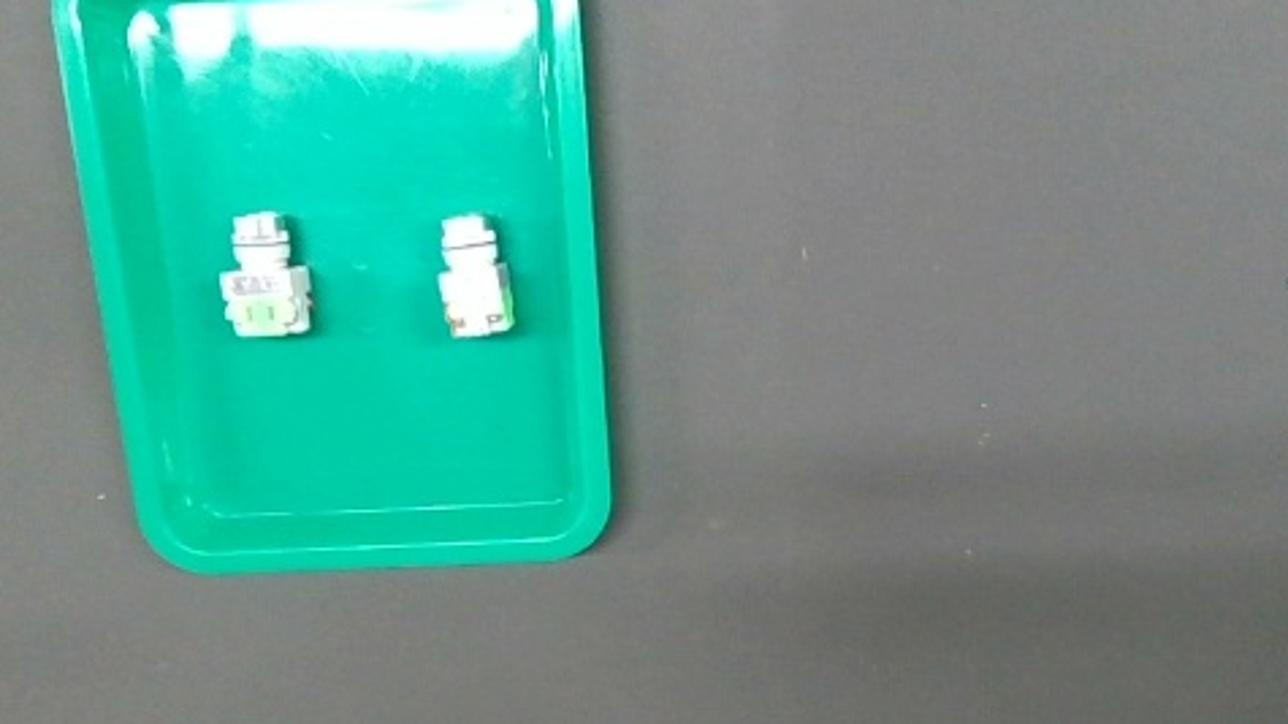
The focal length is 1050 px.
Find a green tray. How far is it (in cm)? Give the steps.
Location: (378, 79)
Endpoints: (92, 264), (593, 232)
Size in the image = √((593 - 92)² + (264 - 232)²) = 502 px
True size ≈ 26.4 cm
Distance from the camera = focal length × true size / size in the image = 1050 × 26.4 / 502 = 55.2 cm
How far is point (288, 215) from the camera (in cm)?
56.8
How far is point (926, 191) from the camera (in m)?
0.56
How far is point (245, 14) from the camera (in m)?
0.55
